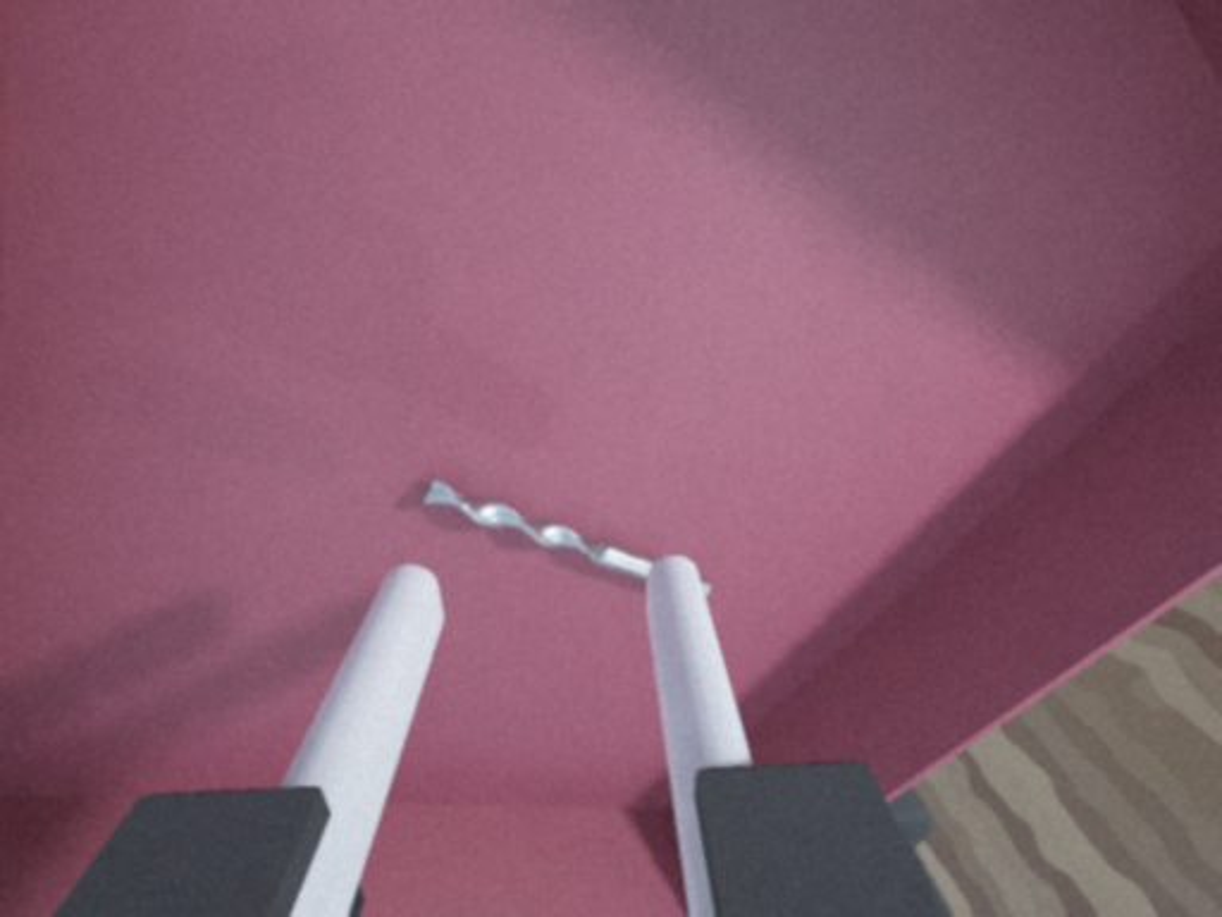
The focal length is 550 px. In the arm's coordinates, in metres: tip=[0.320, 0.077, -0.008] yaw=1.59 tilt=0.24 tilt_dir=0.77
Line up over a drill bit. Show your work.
Drill bit: pixel (545, 531)
Where the gripper would land: (526, 475)
Gap right in the image: about 0.003 m
Gap up in the image: about -0.015 m
Image right, in the arm's axes = (cos(yaw), sin(yaw)) = (cos(1.59), sin(1.59)) = (-0.019, 1.000)
Image up, in the arm's axes = (-sin(yaw), cos(yaw)) = (-1.000, -0.019)
Move = gap right * image right + gap up * image up = 0.003 * (-0.019, 1.000) + (-0.015) * (-1.000, -0.019) = (0.015, 0.003) m
New position = tip + move = (0.320, 0.077) + (0.015, 0.003) = (0.335, 0.080) m
Length of the move = sqrt(0.015^2 + 0.003^2) = 0.015 m
Lined up before the move (within 0.02 m)? 0.015 < 0.02, so yes
